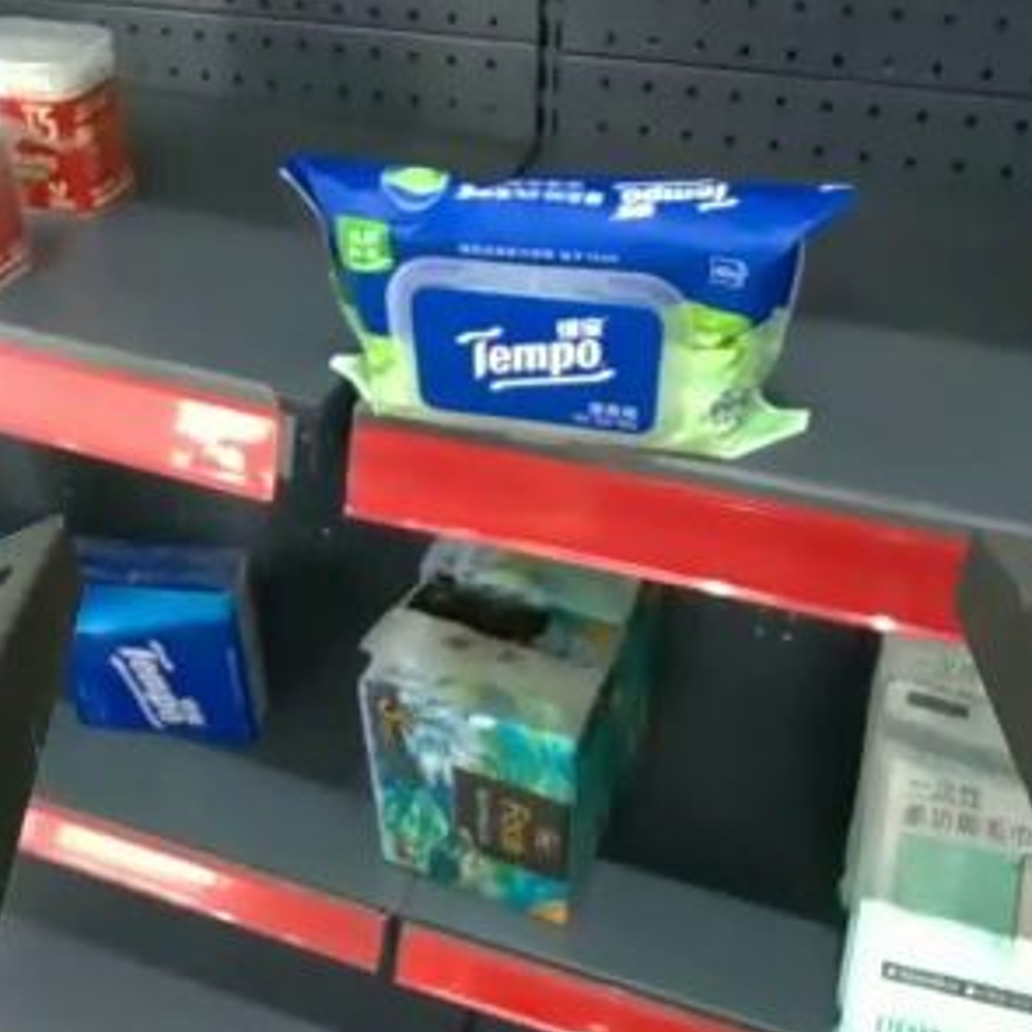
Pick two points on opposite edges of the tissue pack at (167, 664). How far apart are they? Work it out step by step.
Physical span ≈ 13.1 cm
Endpoints: (163, 729), (177, 547)
Span in pixels = √((177 - 163)² + (729 - 547)²) = 183 px
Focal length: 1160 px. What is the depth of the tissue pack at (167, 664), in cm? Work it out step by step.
Depth = focal length · physical span / span in pixels = 1160 · 13.1 / 183 = 83.0 cm
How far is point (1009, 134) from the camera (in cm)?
59.2
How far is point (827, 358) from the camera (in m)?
0.51
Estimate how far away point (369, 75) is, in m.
0.69
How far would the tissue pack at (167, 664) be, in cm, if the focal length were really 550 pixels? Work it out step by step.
Depth = focal length · physical span / span in pixels = 550 · 13.1 / 183 = 39.4 cm
